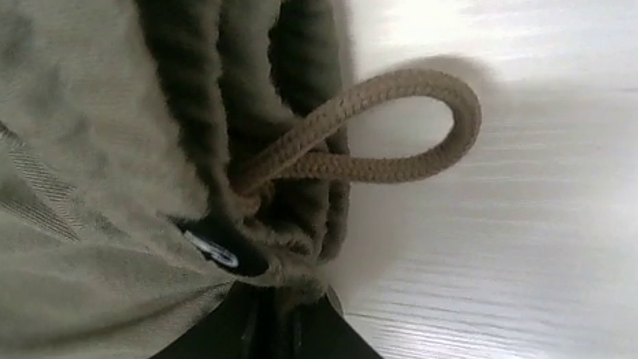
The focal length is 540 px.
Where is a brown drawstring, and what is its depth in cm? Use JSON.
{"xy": [286, 158], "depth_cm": 10.4}
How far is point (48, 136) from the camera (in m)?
0.111
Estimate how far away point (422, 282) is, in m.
0.151
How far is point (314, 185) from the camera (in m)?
0.117
